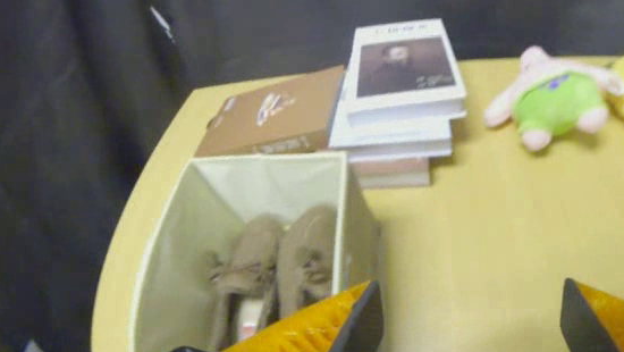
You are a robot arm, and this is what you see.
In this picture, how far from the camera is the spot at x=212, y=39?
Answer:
The spot at x=212, y=39 sits about 964 millimetres away.
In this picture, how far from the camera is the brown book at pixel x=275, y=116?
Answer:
The brown book at pixel x=275, y=116 sits about 622 millimetres away.
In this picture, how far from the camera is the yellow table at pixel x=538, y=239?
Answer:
The yellow table at pixel x=538, y=239 sits about 388 millimetres away.
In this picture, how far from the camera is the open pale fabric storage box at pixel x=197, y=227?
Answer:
The open pale fabric storage box at pixel x=197, y=227 sits about 440 millimetres away.
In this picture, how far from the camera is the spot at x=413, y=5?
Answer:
The spot at x=413, y=5 sits about 757 millimetres away.
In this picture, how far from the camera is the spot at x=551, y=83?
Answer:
The spot at x=551, y=83 sits about 426 millimetres away.
